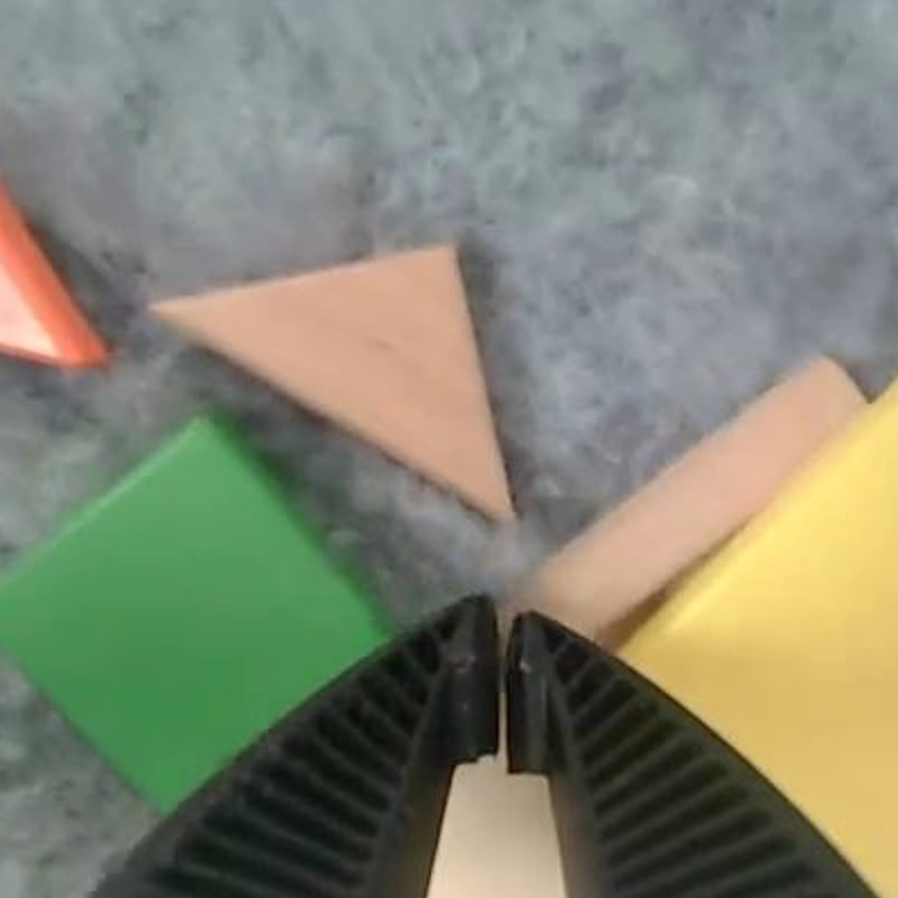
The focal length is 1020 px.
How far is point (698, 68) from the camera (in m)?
0.133
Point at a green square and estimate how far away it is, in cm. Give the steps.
Location: (183, 610)
Edges: (66, 712), (299, 520)
Size in pixels = √((299 - 66)² + (712 - 520)²) = 302 px
Physical size ≈ 3.5 cm
Distance = focal length × physical size / size in pixels = 1020 × 3.5 / 302 = 11.8 cm
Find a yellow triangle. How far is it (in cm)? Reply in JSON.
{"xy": [811, 644], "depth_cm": 13.1}
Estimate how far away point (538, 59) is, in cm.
13.1
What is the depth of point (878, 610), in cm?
13.2
